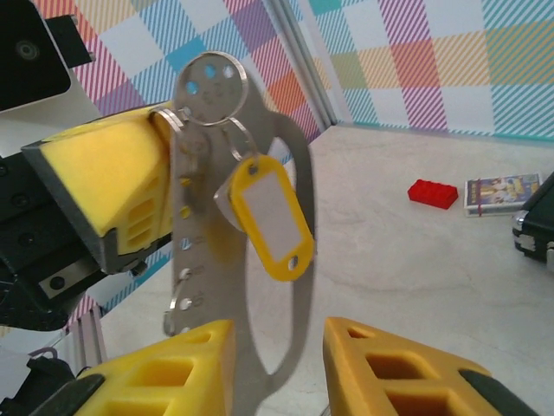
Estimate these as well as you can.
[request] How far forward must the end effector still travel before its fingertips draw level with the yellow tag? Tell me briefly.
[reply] Still 1.6 in.
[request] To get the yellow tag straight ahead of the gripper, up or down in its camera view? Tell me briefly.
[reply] Looks like up.
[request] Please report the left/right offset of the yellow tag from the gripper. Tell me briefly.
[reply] 0.2 in left to line up with the yellow tag.
